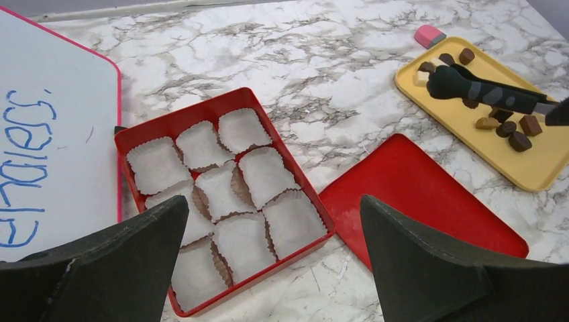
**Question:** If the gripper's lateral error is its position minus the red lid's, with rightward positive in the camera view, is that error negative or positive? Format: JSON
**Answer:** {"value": "negative"}

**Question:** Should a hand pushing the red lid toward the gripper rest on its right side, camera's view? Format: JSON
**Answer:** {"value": "yes"}

